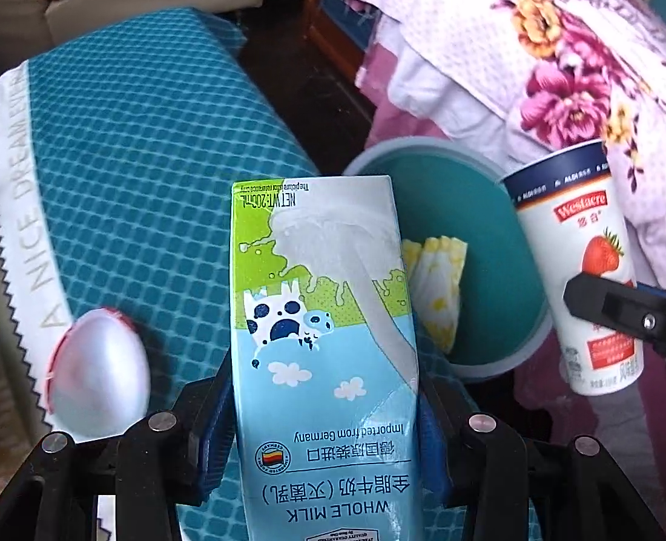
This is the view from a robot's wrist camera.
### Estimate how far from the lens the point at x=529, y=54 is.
I'd estimate 34.2 centimetres.

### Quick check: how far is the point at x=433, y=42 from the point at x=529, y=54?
I'd say 14.0 centimetres.

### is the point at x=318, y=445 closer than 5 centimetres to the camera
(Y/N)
N

